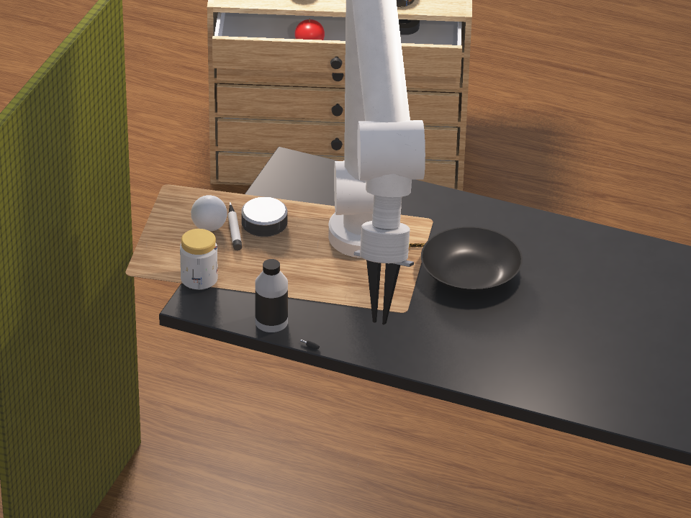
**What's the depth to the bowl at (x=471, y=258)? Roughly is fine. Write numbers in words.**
Four hundred eighty-eight centimetres.

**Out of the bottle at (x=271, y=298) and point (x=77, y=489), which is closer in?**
The bottle at (x=271, y=298).

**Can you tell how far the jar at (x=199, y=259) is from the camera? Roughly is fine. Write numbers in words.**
Four hundred seventy-five centimetres.

